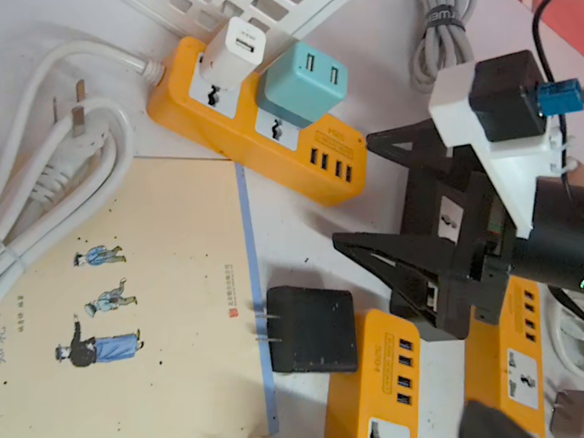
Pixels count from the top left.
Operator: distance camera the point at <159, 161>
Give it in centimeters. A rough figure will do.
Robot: 32 centimeters
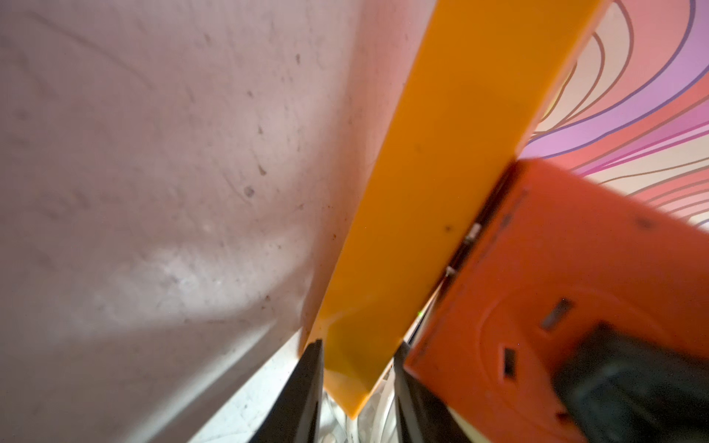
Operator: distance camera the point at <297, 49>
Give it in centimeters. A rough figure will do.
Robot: 6 centimeters
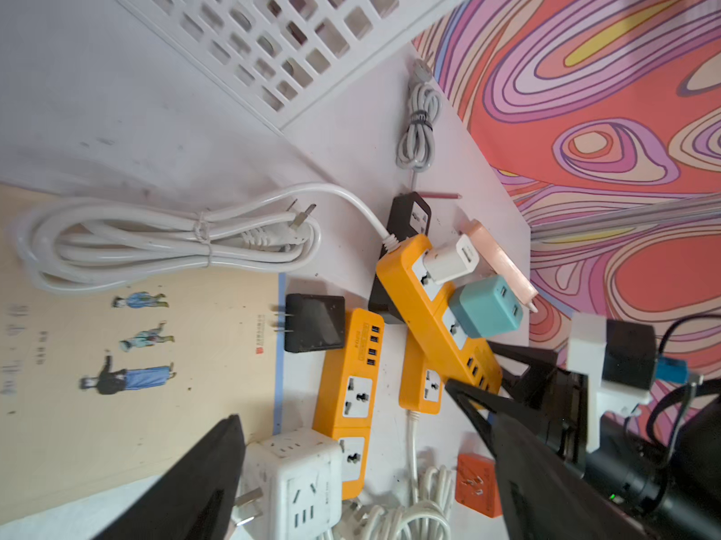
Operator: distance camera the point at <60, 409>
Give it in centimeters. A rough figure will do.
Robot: 17 centimeters
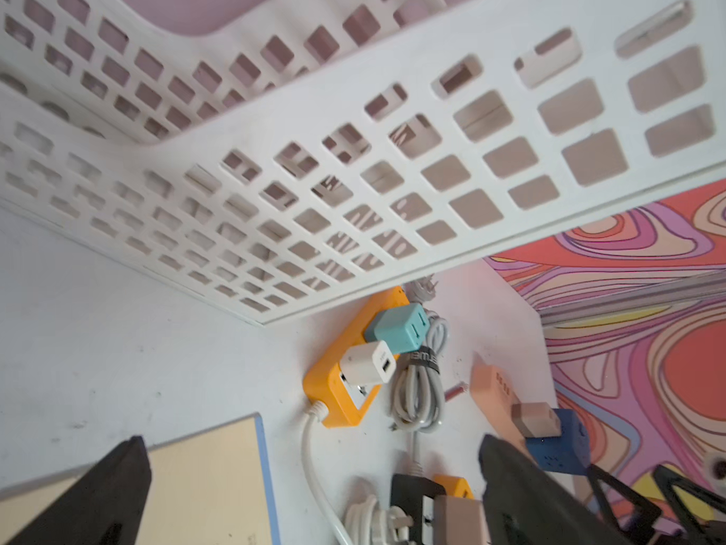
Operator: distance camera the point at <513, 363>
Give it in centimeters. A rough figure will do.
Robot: 69 centimeters
